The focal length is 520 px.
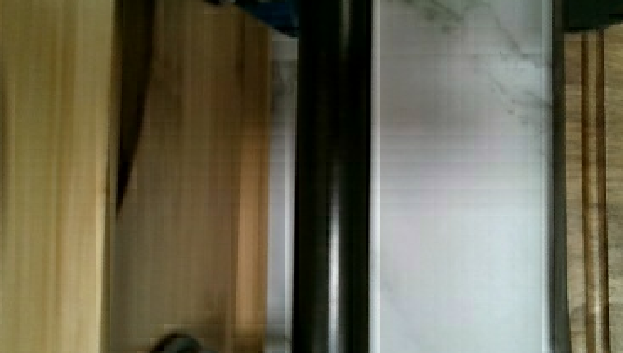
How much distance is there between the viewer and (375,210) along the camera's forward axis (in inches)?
8.88

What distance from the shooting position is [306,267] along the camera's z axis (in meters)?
0.140

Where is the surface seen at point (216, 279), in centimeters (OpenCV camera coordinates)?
(-3.3, 3.6, 18.5)

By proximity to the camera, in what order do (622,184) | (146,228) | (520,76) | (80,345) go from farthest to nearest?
1. (520,76)
2. (622,184)
3. (146,228)
4. (80,345)

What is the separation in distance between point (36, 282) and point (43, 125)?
0.032 metres

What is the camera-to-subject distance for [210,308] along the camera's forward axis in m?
0.179

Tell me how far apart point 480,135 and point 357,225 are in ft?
0.339

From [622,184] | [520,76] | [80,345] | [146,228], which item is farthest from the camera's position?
[520,76]

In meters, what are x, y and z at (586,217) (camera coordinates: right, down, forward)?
(0.104, 0.015, 0.195)

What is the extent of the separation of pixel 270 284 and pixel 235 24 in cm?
11.1

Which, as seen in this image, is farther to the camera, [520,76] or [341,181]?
[520,76]

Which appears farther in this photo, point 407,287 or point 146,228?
point 407,287

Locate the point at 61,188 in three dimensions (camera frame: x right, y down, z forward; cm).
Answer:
(-5.1, 0.2, 10.8)

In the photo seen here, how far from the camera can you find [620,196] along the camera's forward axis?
0.633ft

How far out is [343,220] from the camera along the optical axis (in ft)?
0.453

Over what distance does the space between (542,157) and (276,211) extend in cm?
11.5

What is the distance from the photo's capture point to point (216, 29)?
0.180 m

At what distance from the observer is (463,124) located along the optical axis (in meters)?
0.220

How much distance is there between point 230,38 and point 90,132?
0.314ft

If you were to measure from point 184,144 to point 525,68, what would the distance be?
146 millimetres

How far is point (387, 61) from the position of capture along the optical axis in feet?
0.752

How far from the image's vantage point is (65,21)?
0.365 feet

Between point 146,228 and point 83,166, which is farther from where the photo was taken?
point 146,228
